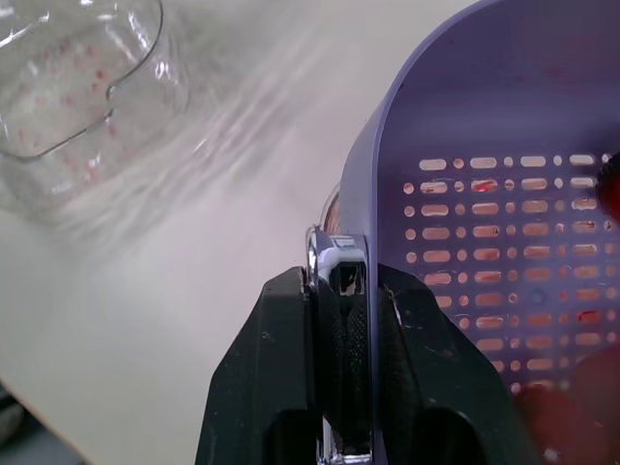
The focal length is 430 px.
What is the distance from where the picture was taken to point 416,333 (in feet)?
0.22

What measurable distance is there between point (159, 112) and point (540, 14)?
237mm

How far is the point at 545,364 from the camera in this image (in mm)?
144

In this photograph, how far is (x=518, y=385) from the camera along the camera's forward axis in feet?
0.47

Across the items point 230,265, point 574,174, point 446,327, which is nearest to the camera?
point 446,327

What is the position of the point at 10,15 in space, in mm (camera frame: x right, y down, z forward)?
(-212, -153, 300)

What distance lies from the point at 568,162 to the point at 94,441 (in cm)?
25.2

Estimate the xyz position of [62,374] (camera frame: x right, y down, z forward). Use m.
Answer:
(-0.137, 0.078, 0.229)

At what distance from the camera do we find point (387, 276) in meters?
0.08

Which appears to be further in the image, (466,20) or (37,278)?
(37,278)

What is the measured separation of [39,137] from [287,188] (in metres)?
0.17

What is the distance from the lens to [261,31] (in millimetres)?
291

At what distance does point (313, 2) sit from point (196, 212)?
168 millimetres

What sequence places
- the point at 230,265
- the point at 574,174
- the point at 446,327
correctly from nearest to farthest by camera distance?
the point at 446,327 → the point at 574,174 → the point at 230,265

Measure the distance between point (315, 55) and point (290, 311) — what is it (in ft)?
0.82

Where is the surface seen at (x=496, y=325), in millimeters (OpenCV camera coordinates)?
(63, 32, 146)

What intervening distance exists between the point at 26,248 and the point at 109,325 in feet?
0.24

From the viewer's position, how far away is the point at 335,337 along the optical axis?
0.243ft

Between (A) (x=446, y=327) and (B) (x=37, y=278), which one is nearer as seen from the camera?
(A) (x=446, y=327)

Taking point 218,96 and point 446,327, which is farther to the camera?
point 218,96

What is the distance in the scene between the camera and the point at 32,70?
0.947 feet

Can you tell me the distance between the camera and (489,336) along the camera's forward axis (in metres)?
0.15

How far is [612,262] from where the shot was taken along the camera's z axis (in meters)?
0.15
